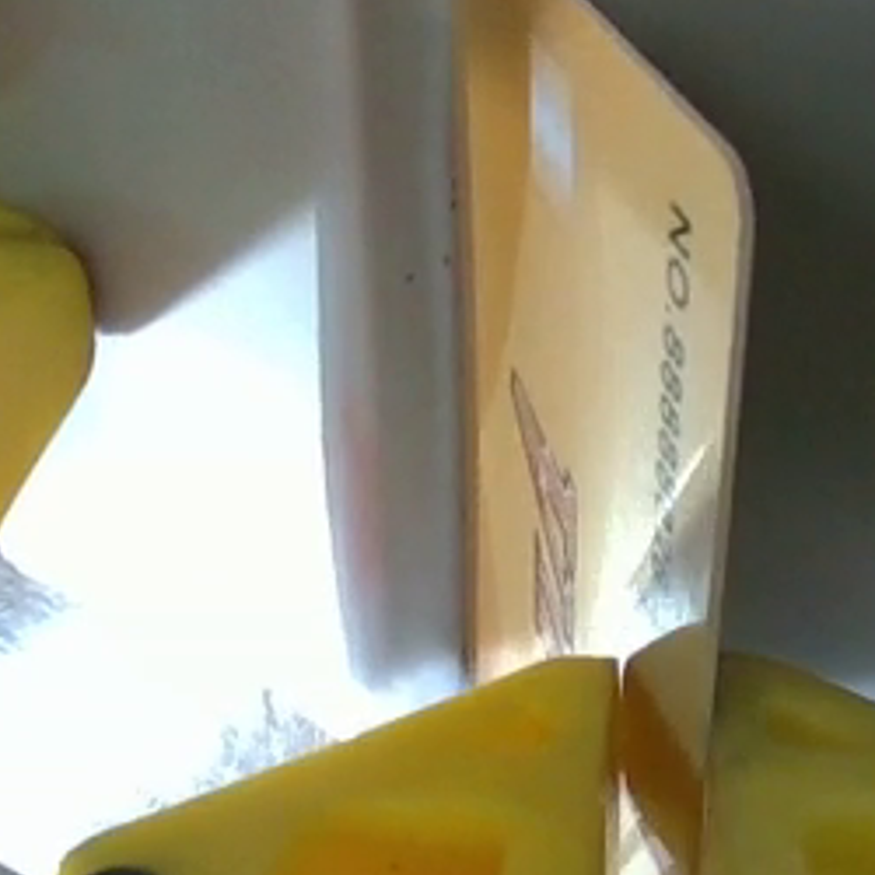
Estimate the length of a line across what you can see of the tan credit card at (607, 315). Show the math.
Actual size ≈ 4.4 cm
Endpoints: (598, 11), (617, 652)
Apparent size = √((617 - 598)² + (652 - 11)²) = 641 px
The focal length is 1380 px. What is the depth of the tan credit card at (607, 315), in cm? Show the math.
Depth = focal length · actual size / apparent size = 1380 · 4.4 / 641 = 9.5 cm
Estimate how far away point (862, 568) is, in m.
0.114
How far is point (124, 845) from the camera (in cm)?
6.6
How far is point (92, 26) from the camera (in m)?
0.128
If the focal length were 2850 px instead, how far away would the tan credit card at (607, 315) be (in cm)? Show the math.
Depth = focal length · actual size / apparent size = 2850 · 4.4 / 641 = 19.6 cm
